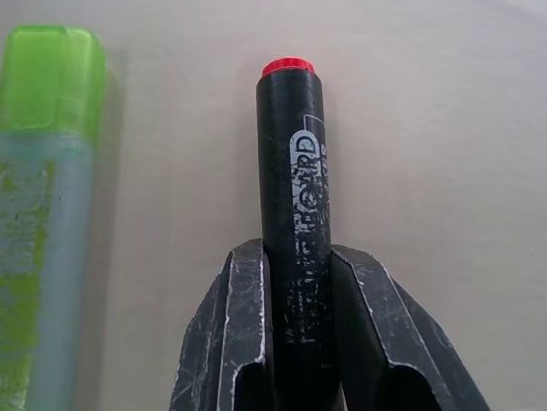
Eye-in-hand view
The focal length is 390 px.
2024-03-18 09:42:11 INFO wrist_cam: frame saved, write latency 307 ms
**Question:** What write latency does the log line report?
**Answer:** 307 ms

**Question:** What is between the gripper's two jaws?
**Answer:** a black marker with a red end

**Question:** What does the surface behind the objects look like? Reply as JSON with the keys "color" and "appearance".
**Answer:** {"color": "pale beige-grey", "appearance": "plain"}

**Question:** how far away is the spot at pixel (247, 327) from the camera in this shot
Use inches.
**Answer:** 2.4

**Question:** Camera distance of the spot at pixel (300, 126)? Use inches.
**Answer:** 3.8

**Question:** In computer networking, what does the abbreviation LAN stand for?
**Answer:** local area network

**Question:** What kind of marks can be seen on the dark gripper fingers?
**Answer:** They have pale scratches and scuffs, especially along their edges.

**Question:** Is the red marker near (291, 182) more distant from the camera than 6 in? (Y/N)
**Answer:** N

